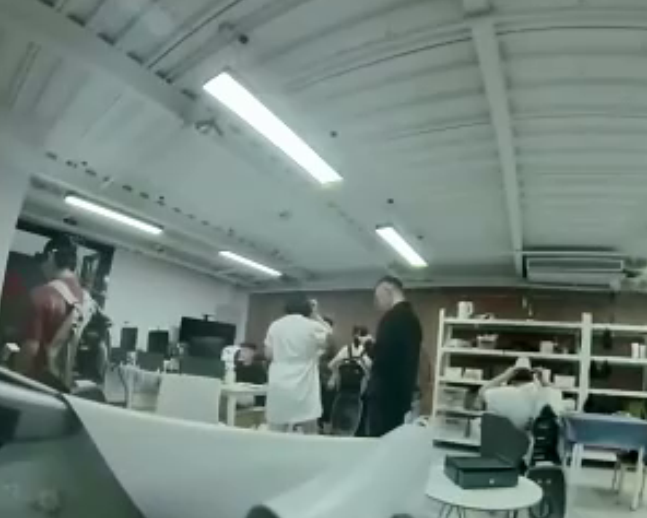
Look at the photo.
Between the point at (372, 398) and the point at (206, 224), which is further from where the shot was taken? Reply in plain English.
Of the point at (206, 224) and the point at (372, 398), the one sitting further away is the point at (206, 224).
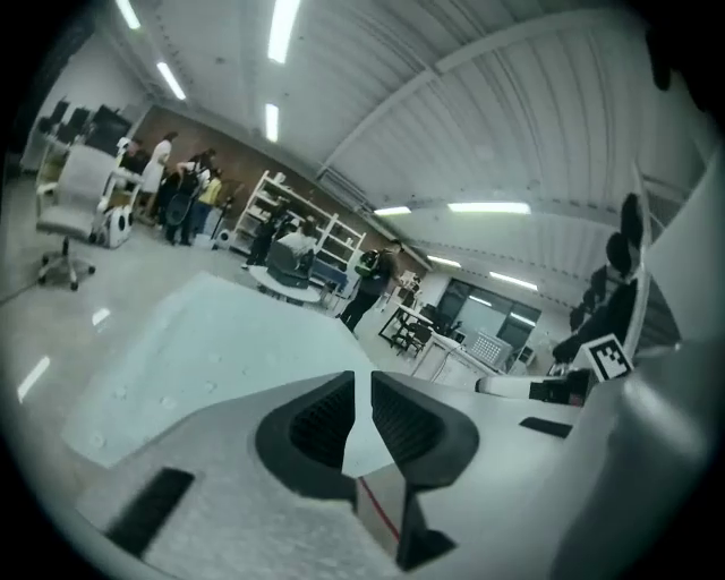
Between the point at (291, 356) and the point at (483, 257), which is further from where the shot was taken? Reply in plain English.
Of the point at (483, 257) and the point at (291, 356), the one sitting further away is the point at (483, 257).
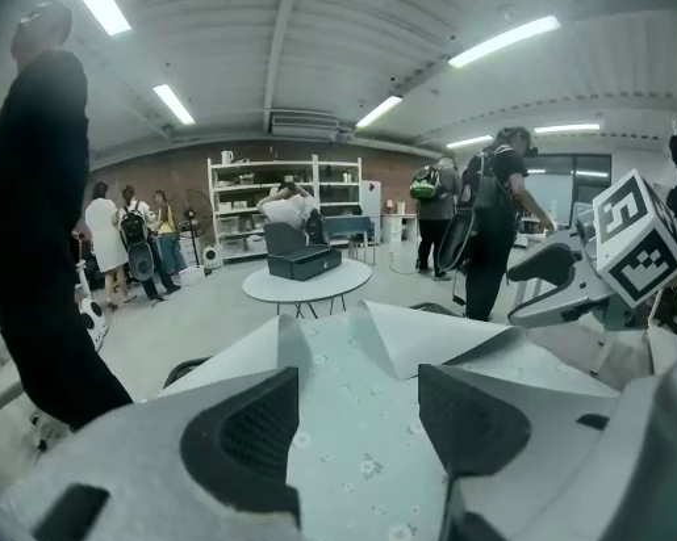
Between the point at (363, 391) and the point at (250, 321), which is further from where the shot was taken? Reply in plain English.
Of the point at (250, 321) and the point at (363, 391), the one sitting further away is the point at (250, 321).
